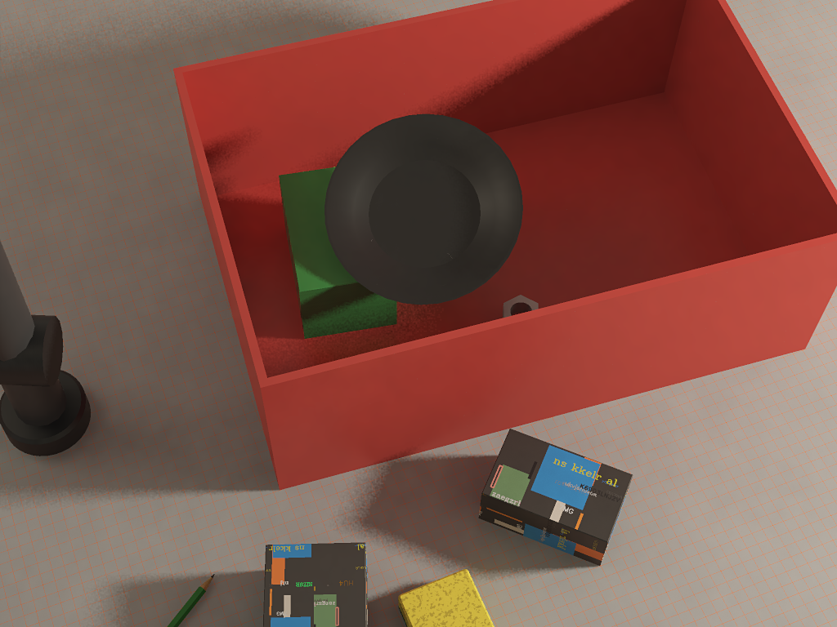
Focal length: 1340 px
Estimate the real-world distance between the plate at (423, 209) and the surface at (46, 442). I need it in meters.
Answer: 0.46 metres
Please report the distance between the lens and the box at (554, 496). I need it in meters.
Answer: 1.32 metres
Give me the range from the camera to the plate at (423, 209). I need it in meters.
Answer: 1.43 metres
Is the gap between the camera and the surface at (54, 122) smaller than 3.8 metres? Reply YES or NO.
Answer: YES
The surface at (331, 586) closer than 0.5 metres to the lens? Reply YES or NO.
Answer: NO
